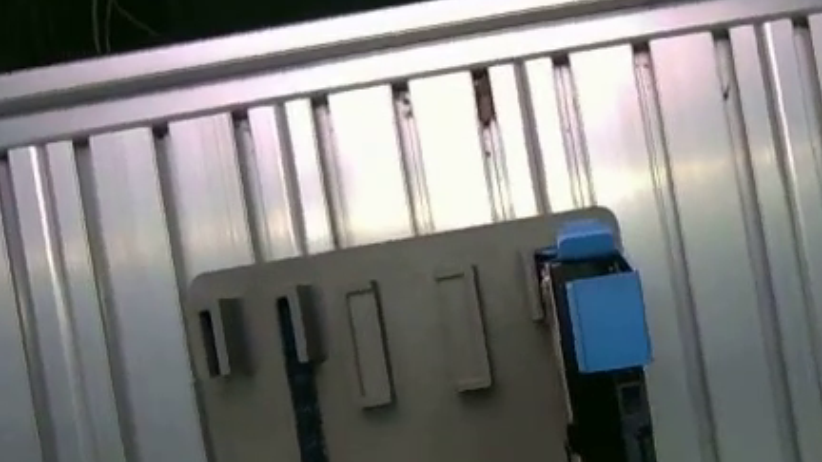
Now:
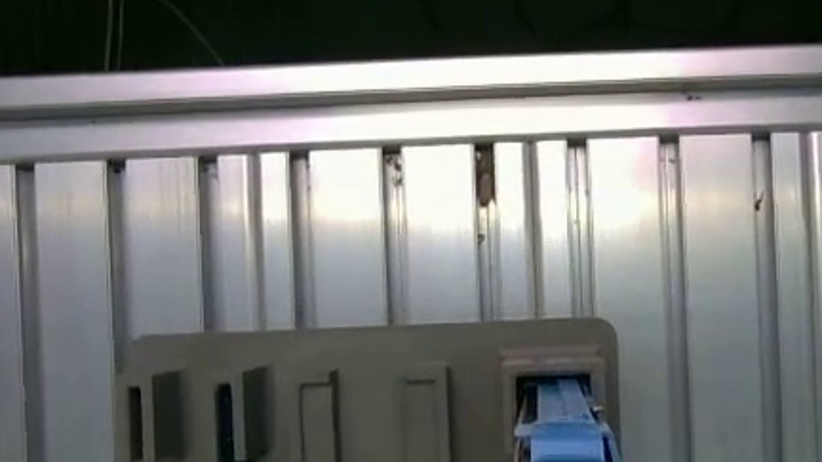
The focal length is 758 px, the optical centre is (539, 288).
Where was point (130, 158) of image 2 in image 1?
[172, 122]
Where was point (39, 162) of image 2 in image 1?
[93, 135]
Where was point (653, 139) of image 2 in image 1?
[627, 47]
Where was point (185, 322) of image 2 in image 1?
[237, 257]
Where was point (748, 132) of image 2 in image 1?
[709, 30]
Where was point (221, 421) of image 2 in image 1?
[283, 330]
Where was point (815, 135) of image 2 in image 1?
[768, 26]
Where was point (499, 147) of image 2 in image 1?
[493, 71]
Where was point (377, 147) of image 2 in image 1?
[387, 84]
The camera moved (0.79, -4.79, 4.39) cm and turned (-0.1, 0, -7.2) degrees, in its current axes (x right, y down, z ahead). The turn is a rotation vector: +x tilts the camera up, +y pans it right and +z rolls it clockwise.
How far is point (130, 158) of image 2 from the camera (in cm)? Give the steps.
Match in image 1: (172, 122)
Lens distortion: small
Corrected for the turn = (172, 122) rotated by (0.1, 0, 7.2) degrees = (196, 76)
Shift in y = 76 - 158 = -82 px
Pixels from centre = 76 - 288 = -212 px
Depth = (focal length * move down - pixels from centre * move ahead) / shift = (758 * (-4.79) - (-212) * 4.39) / (-82) = (-3630.82 - (-930.68)) / (-82) = -2700.14 / (-82) = 32.9 cm
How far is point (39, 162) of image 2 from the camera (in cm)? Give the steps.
Match in image 1: (93, 135)
Lens distortion: small
Corrected for the turn = (93, 135) rotated by (0.1, 0, 7.2) degrees = (116, 79)
Shift in y = 79 - 162 = -83 px
Pixels from centre = 79 - 288 = -209 px
Depth = (focal length * move down - pixels from centre * move ahead) / shift = (758 * (-4.79) - (-209) * 4.39) / (-83) = (-3630.82 - (-917.51)) / (-83) = -2713.31 / (-83) = 32.7 cm
